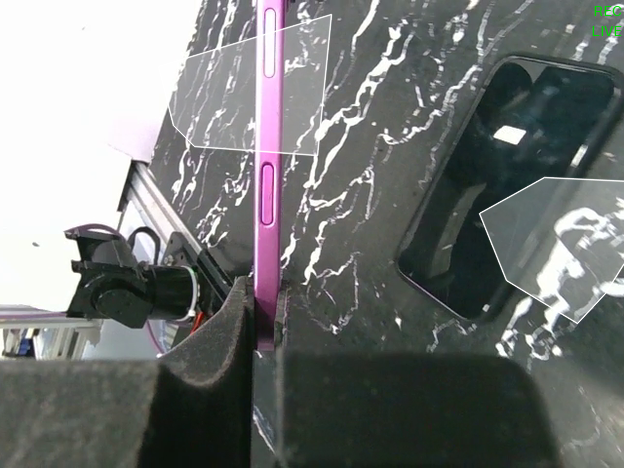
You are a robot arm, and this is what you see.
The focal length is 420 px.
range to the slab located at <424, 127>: 30 centimetres.
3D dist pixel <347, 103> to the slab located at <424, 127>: 8 centimetres.
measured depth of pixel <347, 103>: 36 centimetres.
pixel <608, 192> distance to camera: 22 centimetres.
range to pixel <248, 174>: 45 centimetres.
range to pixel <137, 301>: 42 centimetres.
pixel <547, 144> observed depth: 23 centimetres.
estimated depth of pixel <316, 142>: 38 centimetres.
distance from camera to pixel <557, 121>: 23 centimetres.
